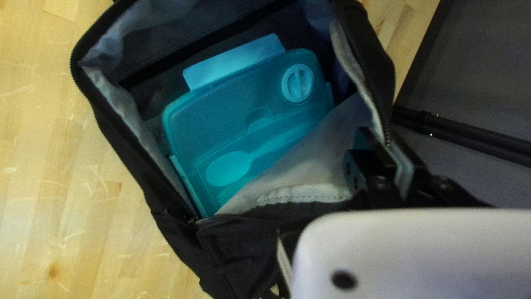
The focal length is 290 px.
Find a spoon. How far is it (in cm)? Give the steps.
Location: (229, 167)
Edge pixels: (206, 179), (303, 131)
Size in the image = sqrt((303 - 206)**2 + (179 - 131)**2) = 108 px
True size ~ 12.4 cm
Depth = focal length * true size / size in the image = 290 * 12.4 / 108 = 33.3 cm
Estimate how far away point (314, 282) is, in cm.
6.5
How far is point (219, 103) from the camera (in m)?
0.29
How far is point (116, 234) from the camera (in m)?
0.40
